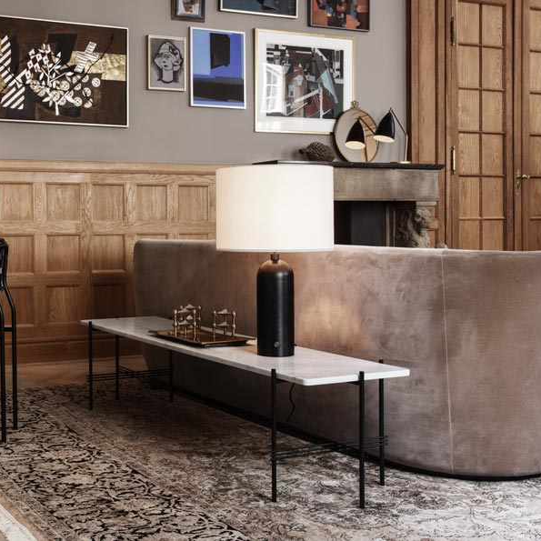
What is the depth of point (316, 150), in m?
5.805
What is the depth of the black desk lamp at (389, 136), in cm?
574.6
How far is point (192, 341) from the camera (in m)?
3.148
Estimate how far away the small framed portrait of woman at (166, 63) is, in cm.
554.3
